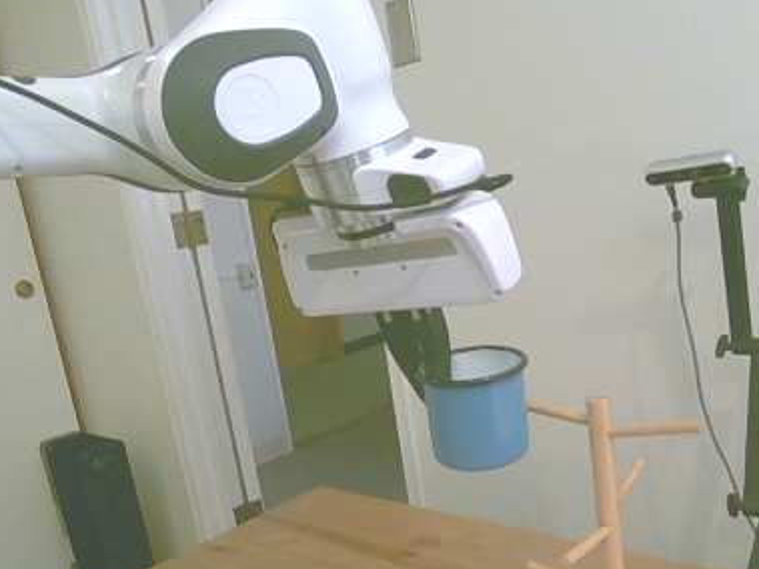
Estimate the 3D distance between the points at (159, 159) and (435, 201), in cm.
17.6
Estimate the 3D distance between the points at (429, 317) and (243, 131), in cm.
20.2
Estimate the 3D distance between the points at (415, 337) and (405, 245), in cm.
8.0
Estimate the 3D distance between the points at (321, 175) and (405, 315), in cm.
12.8
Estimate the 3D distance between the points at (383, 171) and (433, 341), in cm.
14.4
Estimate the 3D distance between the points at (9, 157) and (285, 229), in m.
0.195
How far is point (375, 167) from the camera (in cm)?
53.4
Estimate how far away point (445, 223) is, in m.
0.542
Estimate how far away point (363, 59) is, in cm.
51.4
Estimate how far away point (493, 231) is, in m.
0.545
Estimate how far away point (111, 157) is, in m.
0.543
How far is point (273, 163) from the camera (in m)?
0.488
